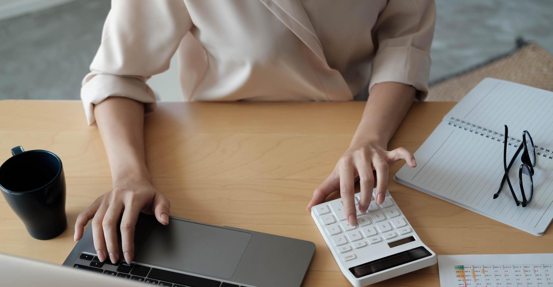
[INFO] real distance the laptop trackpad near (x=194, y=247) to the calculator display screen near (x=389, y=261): 240 millimetres
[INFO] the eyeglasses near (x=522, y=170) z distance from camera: 792 millimetres
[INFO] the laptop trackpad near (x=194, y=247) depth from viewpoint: 726 millimetres
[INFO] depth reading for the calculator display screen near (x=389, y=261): 691 millimetres
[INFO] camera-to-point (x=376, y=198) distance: 755 millimetres
